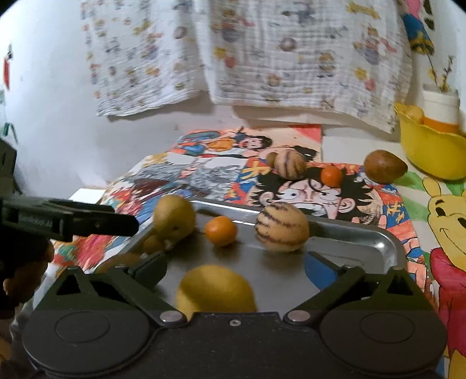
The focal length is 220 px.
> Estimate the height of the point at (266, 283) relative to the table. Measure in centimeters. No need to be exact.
0
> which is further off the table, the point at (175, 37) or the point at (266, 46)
point at (175, 37)
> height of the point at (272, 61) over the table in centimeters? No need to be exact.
18
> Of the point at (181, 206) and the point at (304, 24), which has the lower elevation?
point at (181, 206)
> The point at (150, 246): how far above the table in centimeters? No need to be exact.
2
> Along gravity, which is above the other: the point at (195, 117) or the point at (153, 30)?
point at (153, 30)
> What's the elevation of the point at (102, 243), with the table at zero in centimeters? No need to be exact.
0
